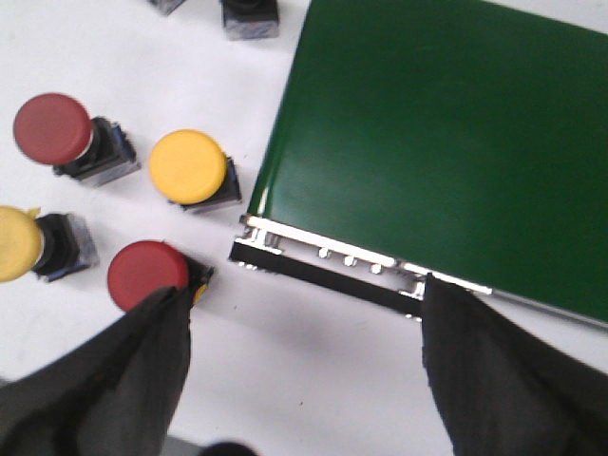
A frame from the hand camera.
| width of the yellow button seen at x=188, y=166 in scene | 0.038 m |
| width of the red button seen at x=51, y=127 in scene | 0.038 m |
